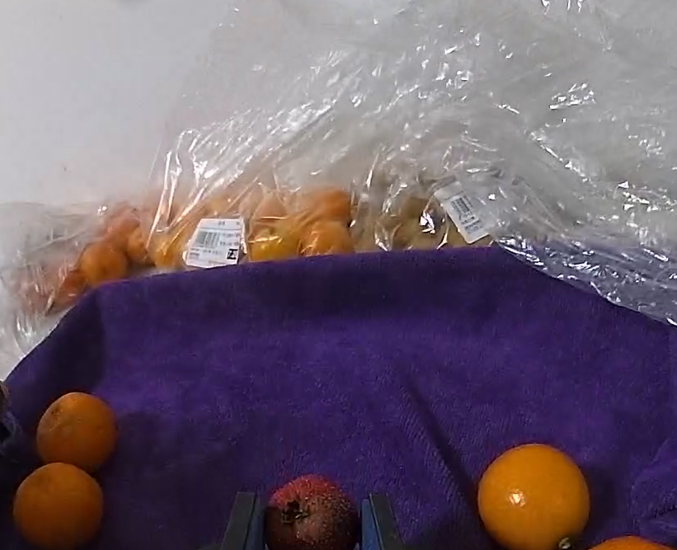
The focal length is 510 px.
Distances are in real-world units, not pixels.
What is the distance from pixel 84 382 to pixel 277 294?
0.411 ft

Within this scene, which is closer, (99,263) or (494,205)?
(494,205)

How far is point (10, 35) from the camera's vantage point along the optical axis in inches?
16.31

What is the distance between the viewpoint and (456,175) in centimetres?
26.6

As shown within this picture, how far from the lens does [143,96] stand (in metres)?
0.430

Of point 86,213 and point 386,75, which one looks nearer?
point 386,75

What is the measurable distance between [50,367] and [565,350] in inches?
10.47

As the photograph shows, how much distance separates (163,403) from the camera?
0.785 ft

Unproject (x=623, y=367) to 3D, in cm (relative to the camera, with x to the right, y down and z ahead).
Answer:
(11.3, 3.1, 17.5)

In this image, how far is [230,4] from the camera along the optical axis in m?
0.370

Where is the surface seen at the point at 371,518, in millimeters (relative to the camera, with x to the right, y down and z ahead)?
(8, 51, 99)

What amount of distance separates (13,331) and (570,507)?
1.239 ft

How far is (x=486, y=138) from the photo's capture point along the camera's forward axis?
258 millimetres

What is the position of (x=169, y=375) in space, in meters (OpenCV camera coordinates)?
(-0.091, 0.052, 0.259)

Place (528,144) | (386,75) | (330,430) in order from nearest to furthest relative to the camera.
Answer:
1. (330,430)
2. (528,144)
3. (386,75)

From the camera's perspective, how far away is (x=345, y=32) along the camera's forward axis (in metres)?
0.333

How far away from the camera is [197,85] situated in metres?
0.358

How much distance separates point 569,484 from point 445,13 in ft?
0.963

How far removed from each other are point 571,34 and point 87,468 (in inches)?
12.05

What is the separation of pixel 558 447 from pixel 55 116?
1.739 ft

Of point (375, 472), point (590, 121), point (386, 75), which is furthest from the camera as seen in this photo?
point (386, 75)

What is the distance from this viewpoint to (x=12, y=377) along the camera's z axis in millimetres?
240

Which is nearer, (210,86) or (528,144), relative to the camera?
(528,144)
